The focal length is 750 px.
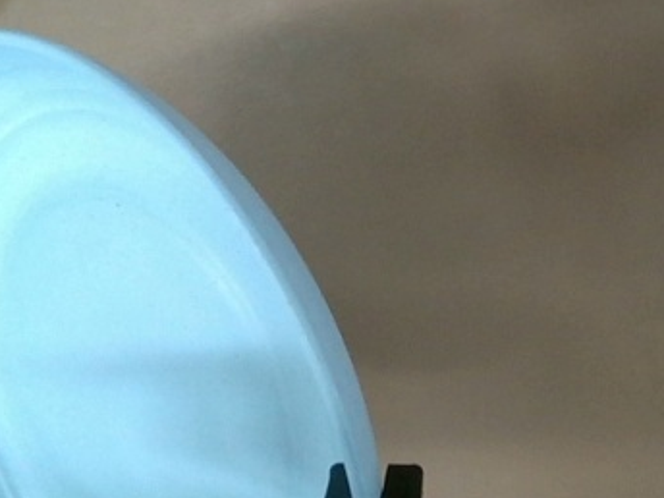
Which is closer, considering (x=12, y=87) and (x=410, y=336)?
(x=12, y=87)

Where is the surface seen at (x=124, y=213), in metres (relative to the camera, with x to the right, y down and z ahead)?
(-0.052, -0.009, 0.199)

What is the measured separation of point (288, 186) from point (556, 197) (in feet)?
0.51

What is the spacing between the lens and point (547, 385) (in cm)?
41.3

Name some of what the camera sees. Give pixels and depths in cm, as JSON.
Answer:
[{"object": "blue plate", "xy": [93, 348], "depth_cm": 22.5}]

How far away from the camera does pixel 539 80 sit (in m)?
0.35

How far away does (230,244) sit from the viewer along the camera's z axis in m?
0.18

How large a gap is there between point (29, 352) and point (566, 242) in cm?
25.3

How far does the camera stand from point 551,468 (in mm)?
435

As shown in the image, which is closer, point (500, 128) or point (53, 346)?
point (53, 346)

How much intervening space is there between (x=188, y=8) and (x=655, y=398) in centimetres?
33.2

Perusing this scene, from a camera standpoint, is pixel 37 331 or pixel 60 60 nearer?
pixel 60 60

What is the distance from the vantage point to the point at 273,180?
44.0 centimetres

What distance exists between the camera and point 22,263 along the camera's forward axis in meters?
0.23

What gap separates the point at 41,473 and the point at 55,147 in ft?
0.37

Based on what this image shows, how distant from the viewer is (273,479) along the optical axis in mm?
202

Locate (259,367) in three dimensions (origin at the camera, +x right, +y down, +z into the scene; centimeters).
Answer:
(-1.8, 3.0, 19.3)

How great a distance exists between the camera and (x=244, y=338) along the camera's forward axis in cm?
19.2
